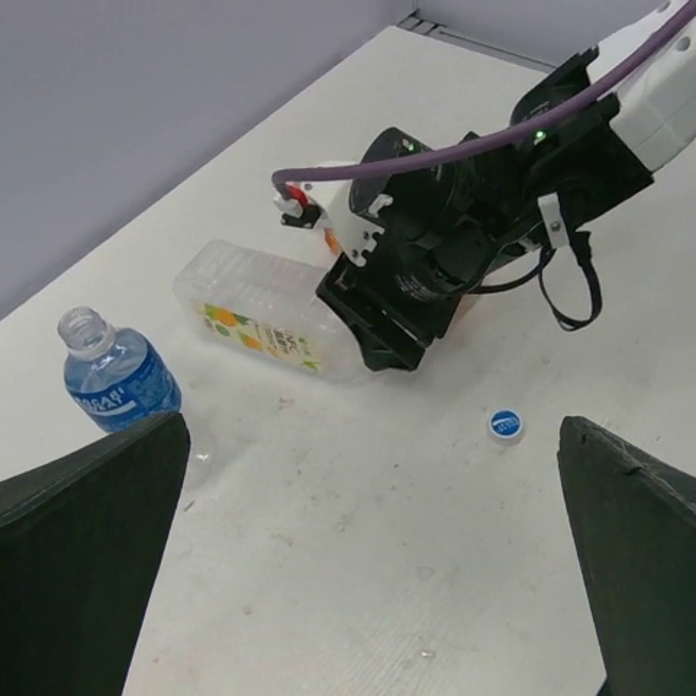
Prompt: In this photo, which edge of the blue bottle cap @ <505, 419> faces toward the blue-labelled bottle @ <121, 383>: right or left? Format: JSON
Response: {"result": "left"}

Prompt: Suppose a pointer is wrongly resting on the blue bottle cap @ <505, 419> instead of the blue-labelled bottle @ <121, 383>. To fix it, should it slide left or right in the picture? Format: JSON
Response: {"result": "left"}

